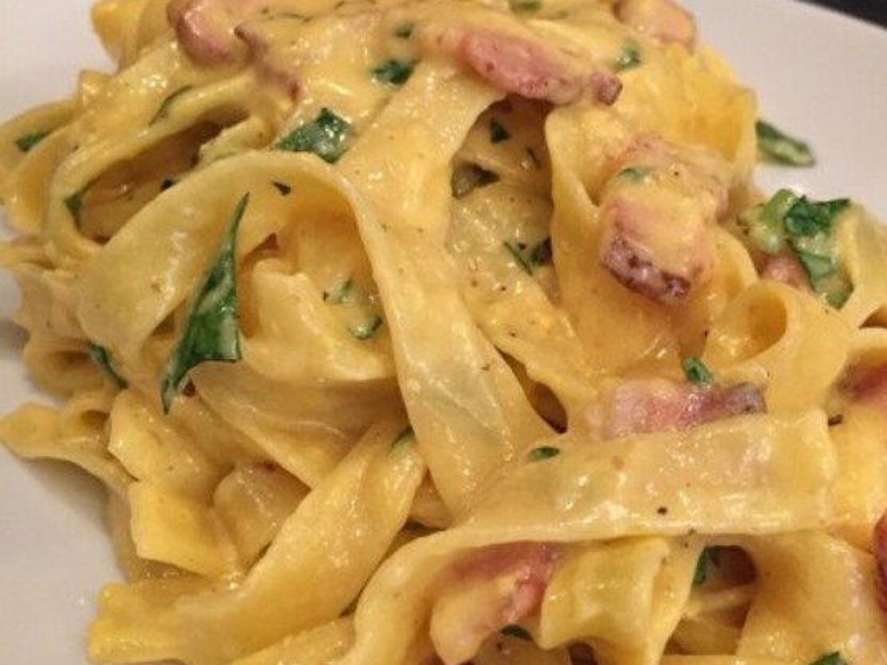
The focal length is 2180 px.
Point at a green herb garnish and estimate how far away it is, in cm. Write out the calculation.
Pixel: (208, 316)
Edges: (166, 412), (248, 195)
Span in the image = sqrt((248 - 166)**2 + (412 - 195)**2) = 232 px
Actual span ~ 3.2 cm
Distance from the camera = focal length * actual span / span in the image = 2180 * 3.2 / 232 = 30.1 cm
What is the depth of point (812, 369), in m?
0.304
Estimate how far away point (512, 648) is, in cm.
29.5
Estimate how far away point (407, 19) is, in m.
0.324
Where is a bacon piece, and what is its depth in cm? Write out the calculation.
Pixel: (520, 62)
Edges: (418, 29), (618, 94)
Span in the image = sqrt((618 - 418)**2 + (94 - 29)**2) = 210 px
Actual span ~ 3.1 cm
Distance from the camera = focal length * actual span / span in the image = 2180 * 3.1 / 210 = 32.2 cm
